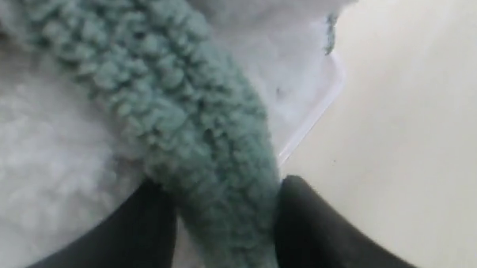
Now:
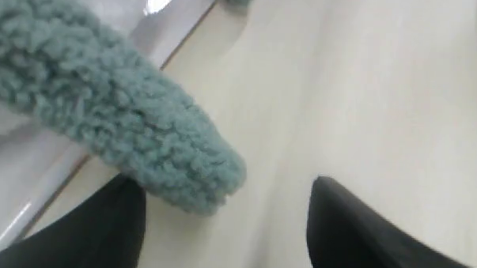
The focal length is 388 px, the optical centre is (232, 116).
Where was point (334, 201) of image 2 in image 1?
on the gripper
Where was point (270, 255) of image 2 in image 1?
out of view
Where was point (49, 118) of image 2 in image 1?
moved
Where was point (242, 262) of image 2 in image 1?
out of view
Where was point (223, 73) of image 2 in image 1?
hidden
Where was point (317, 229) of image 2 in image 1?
on the gripper
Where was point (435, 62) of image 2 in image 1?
out of view
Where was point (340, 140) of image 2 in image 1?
out of view
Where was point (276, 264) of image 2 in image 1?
out of view
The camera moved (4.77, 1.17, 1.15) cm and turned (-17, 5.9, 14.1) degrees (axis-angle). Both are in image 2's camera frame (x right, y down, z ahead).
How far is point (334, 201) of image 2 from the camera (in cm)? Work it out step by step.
Match in image 1: it moves with the camera, so can't triangulate
Depth ~ 9.8 cm
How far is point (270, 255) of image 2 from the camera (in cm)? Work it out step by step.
Match in image 1: out of view, so can't triangulate
Depth ~ 17.8 cm
